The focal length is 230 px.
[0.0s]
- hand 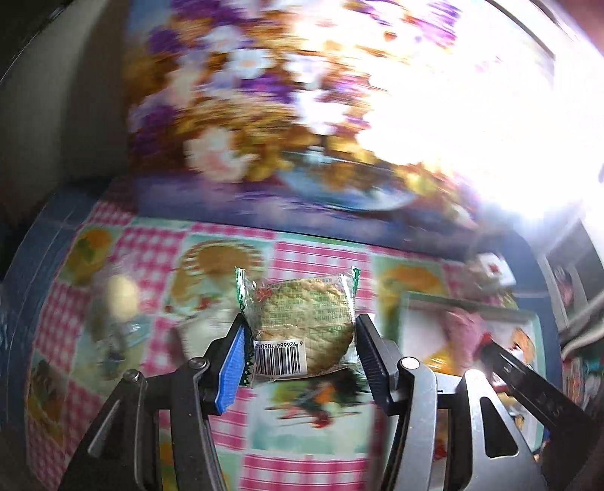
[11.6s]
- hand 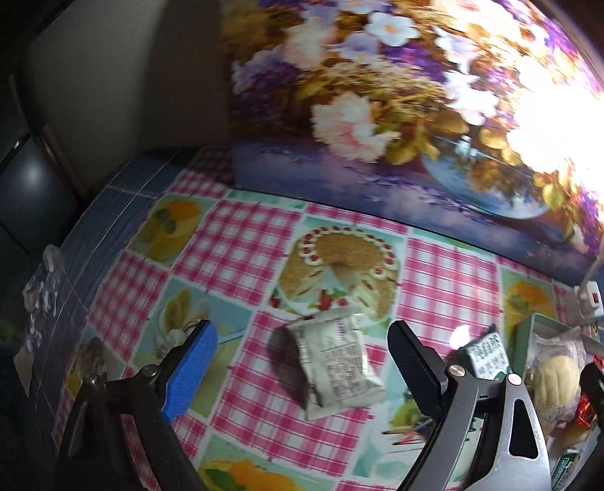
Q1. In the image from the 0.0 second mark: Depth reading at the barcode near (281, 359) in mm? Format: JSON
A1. {"result_mm": 95}

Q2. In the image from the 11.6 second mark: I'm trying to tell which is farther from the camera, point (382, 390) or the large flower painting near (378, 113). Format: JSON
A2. {"result": "large flower painting near (378, 113)"}

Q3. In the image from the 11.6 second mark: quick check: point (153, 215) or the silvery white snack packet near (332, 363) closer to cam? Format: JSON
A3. {"result": "silvery white snack packet near (332, 363)"}

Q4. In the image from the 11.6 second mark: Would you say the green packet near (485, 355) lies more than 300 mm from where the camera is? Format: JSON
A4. {"result": false}

